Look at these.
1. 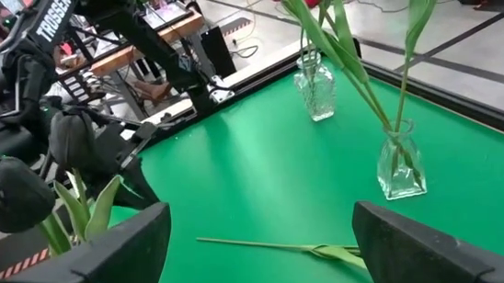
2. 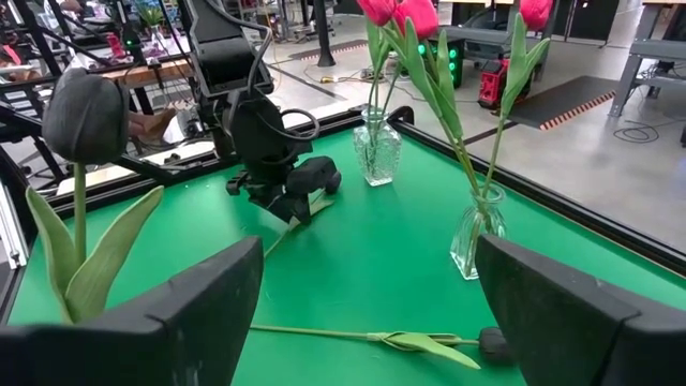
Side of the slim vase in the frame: right.
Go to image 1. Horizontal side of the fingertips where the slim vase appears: right
